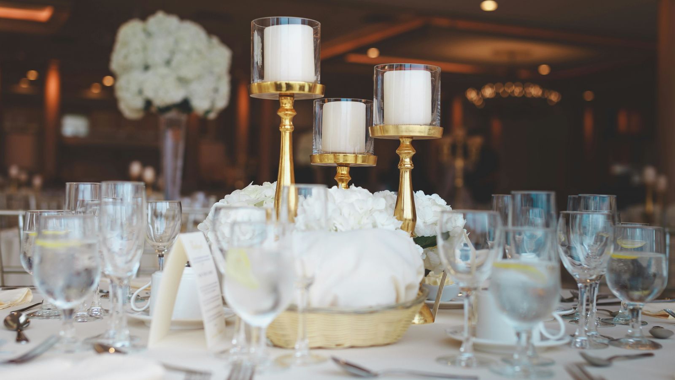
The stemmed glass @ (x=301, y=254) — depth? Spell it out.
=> four feet
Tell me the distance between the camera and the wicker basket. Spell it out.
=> four feet
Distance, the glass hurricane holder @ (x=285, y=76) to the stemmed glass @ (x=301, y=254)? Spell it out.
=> one foot
